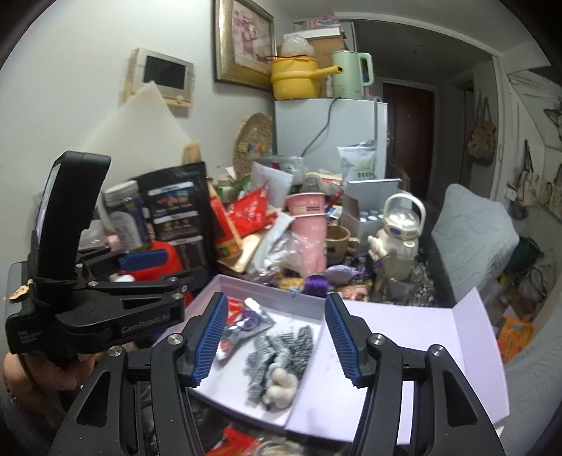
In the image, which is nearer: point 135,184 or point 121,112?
point 135,184

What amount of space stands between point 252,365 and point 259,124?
2.116 ft

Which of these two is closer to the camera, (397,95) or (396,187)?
(396,187)

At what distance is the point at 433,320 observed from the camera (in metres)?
0.253

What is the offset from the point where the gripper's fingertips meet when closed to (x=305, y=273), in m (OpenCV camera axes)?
(0.053, 0.028, 0.268)

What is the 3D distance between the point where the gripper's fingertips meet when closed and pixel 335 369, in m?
0.174

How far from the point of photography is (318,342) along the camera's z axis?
26.9cm

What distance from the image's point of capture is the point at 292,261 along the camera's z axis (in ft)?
1.267

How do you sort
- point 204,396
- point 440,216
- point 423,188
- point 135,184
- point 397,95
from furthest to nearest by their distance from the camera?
point 423,188, point 397,95, point 440,216, point 135,184, point 204,396

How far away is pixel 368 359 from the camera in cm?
7.1

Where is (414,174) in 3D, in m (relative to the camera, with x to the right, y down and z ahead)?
(2.348, -1.104, 3.038)

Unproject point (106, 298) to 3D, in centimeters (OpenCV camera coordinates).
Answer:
(-9.6, 3.4, 9.1)

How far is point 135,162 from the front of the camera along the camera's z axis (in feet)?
1.327

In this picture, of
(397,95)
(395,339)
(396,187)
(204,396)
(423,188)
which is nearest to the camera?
(204,396)

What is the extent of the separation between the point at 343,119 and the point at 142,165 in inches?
30.84

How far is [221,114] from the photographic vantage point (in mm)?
684

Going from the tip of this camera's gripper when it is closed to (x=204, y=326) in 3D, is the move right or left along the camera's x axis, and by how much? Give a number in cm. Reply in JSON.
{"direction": "left", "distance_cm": 3.5}

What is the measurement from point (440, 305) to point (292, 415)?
0.392 m

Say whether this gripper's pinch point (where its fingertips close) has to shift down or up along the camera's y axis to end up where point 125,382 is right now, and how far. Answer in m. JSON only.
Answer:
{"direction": "down", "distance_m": 0.017}

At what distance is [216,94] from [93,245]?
664 millimetres

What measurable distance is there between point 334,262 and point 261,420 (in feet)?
1.313

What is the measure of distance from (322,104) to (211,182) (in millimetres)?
580

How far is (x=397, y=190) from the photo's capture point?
0.572 m

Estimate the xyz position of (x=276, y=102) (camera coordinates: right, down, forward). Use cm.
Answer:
(-0.3, -63.6, 86.6)

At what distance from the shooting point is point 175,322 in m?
0.119

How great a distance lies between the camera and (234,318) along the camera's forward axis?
337 mm

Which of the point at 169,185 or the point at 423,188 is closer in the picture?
the point at 169,185
